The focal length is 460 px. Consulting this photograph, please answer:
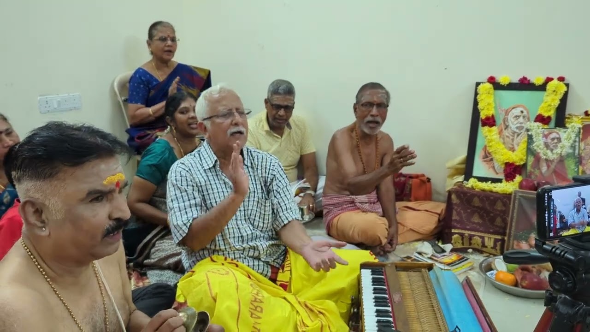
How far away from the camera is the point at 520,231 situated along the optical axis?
301cm

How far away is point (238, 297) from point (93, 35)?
2816 mm

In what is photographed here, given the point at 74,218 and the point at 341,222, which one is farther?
the point at 341,222

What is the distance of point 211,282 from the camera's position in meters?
1.75

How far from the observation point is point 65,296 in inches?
46.9

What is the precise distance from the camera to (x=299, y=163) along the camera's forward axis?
402cm

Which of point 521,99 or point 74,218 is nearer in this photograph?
point 74,218

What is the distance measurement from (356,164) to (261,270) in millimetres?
1321

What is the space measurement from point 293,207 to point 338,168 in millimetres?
1052

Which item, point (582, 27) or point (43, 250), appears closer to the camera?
point (43, 250)

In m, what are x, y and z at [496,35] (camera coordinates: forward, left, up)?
(3.36, -1.48, 0.96)

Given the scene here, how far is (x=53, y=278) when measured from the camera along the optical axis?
1.16 meters

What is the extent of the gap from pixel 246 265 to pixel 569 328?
125 centimetres

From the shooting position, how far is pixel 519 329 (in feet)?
7.43

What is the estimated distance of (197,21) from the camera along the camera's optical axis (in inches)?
175

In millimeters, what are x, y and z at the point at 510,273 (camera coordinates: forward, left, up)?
(2645, -1240, -621)

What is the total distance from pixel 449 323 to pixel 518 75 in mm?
2328

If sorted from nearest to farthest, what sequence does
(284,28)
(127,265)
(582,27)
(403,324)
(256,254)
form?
(403,324), (256,254), (127,265), (582,27), (284,28)

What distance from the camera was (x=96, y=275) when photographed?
1.33 meters

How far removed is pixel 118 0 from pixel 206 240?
2.79 metres

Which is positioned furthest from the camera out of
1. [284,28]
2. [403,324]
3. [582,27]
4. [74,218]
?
[284,28]

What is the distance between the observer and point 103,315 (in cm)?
132

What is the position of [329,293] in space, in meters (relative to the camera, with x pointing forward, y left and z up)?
(2.10, -0.16, -0.59)
